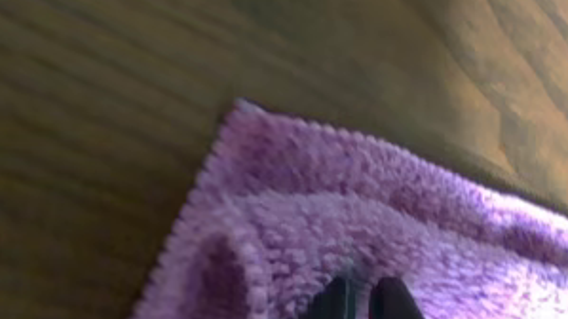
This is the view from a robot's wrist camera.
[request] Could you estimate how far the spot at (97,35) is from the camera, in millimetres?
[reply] 88
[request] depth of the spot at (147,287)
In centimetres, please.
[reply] 10.2
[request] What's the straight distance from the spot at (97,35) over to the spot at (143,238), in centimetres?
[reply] 3.2
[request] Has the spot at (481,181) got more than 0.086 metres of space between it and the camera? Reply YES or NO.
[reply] YES
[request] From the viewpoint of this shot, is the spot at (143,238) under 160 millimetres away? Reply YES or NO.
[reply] YES
